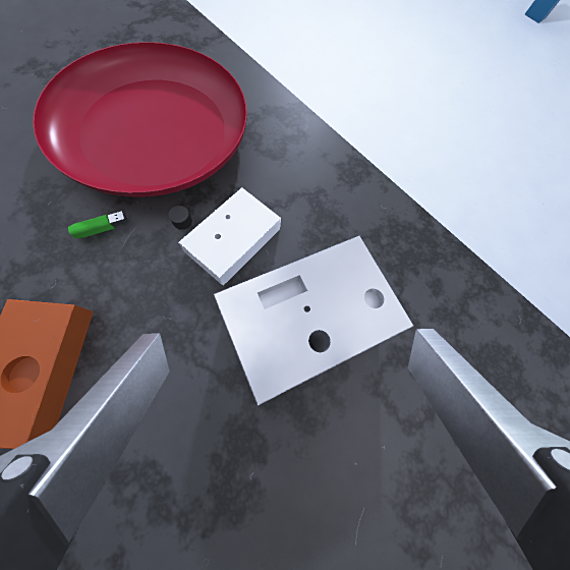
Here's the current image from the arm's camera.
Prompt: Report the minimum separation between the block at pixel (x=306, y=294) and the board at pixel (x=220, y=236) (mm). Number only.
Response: 22

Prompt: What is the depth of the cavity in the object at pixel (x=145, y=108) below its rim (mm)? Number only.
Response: 21

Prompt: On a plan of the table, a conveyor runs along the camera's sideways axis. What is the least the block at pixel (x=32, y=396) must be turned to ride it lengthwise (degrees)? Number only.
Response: 86

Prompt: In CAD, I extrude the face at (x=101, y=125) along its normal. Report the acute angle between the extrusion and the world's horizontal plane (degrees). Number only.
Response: 90

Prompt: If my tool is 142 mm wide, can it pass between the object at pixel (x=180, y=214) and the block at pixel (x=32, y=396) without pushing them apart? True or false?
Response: false

